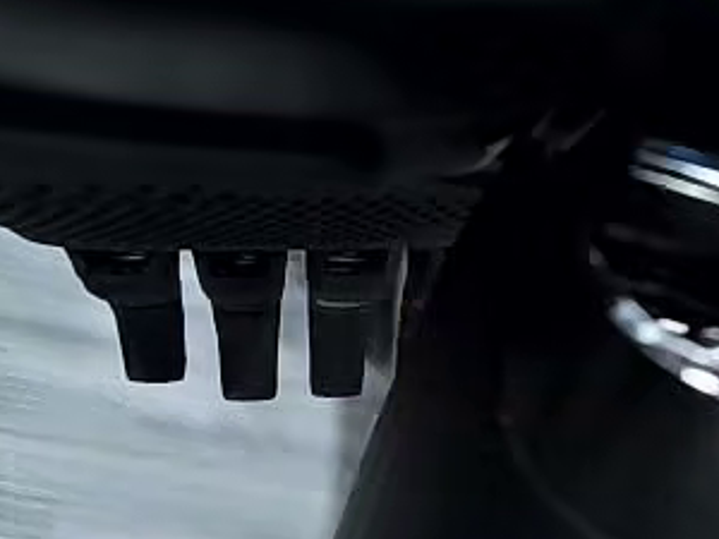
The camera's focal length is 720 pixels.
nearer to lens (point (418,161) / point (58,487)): point (418,161)
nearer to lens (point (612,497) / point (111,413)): point (612,497)
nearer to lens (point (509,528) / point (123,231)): point (509,528)
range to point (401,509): 6.8cm
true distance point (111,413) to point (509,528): 54.7cm
